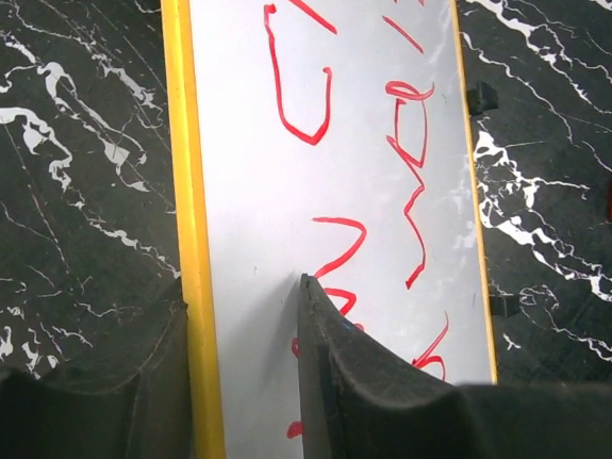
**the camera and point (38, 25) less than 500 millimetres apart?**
yes

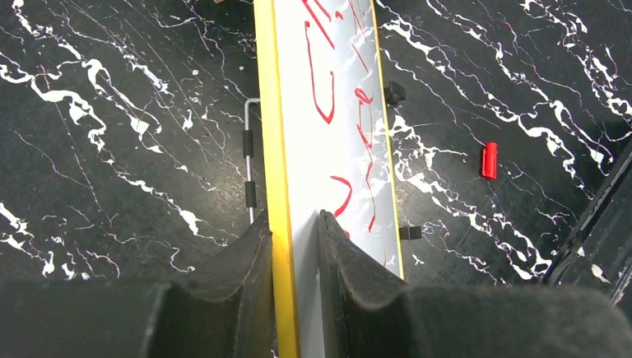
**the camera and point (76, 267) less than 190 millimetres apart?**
no

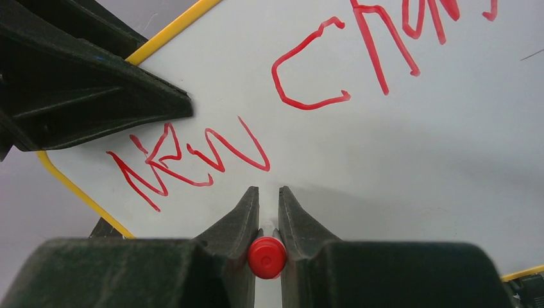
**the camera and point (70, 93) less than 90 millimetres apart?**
no

